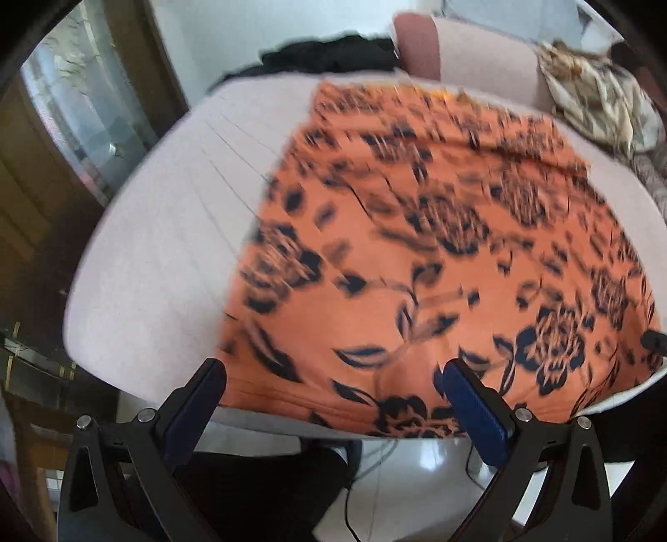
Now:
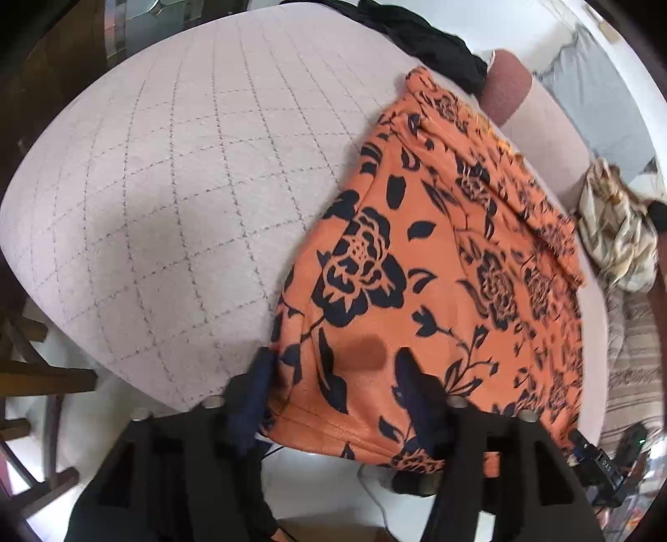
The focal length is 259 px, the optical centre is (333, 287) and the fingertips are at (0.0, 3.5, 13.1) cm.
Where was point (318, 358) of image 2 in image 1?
[260, 342]
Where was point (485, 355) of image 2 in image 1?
[449, 288]
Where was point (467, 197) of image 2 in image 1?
[387, 161]
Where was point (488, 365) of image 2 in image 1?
[461, 298]
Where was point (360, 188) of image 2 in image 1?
[263, 213]
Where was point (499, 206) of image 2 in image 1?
[435, 149]
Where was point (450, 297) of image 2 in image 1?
[371, 253]
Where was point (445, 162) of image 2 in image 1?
[353, 146]
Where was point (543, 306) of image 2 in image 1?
[537, 211]
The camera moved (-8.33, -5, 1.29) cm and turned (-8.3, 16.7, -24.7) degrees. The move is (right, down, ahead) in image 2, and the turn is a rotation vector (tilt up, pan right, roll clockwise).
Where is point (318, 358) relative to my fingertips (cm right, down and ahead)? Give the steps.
Same point in image 1: (260, 342)
Lens distortion: small
With the camera's turn undone = (260, 342) rotated by (8.3, -16.7, 24.7) degrees = (161, 252)
Disparity in x = 161 - 318 = -157 px
Pixels from centre = 161 - 333 = -172 px
Depth = (focal length * move right - pixels from centre * move ahead) / disparity = (259 * (-8.33) - (-172) * 1.29) / (-157) = (-2157.47 - (-221.88)) / (-157) = -1935.59 / (-157) = 12.3 cm
Right of the camera = (x - centre x) * depth / focal length = (318 - 333) * 12.3 / 259 = -0.7 cm
Down from the camera = (y - centre y) * depth / focal length = (358 - 287) * 12.3 / 259 = 3.4 cm
Offset = (right, down, depth) - fingertips = (-0.7, 3.4, 12.3) - (0.0, 3.5, 13.1) = (-0.7, -0.1, -0.8) cm
Between the fingers? yes
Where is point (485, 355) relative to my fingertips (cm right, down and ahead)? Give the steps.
Same point in image 1: (449, 288)
Lens distortion: too large to triangulate
Estimated depth: about 16.0 cm
Right of the camera: about 11.1 cm
Down from the camera: about 4.9 cm
Offset = (right, down, depth) - fingertips = (11.1, 4.9, 16.0) - (0.0, 3.5, 13.1) = (11.1, 1.4, 2.9) cm
Between the fingers? no
